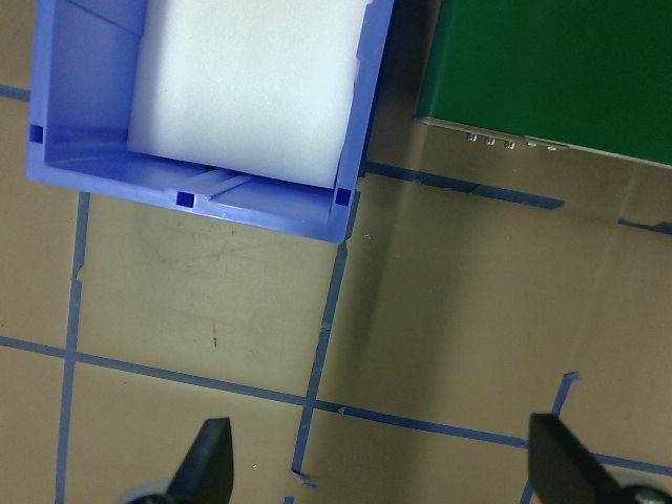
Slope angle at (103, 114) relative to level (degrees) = 89 degrees
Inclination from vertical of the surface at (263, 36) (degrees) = 88 degrees
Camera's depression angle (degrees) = 76 degrees
